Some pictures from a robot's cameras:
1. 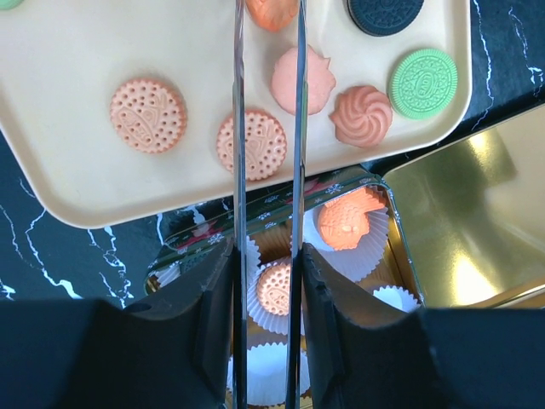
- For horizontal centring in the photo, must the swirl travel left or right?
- Left.
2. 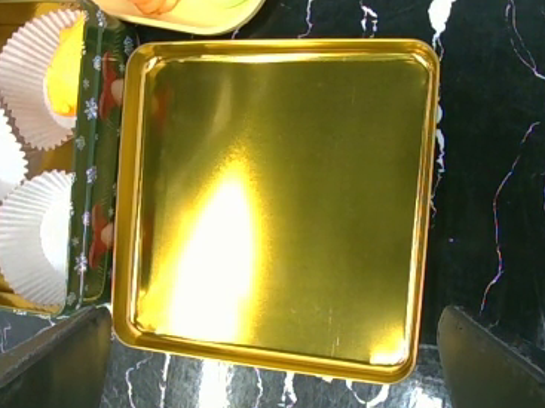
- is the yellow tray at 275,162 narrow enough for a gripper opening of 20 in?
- Yes.
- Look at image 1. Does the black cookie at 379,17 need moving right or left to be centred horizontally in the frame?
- Left.
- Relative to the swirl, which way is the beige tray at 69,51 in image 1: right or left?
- Left.
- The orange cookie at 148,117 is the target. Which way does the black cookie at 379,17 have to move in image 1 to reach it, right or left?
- Left.
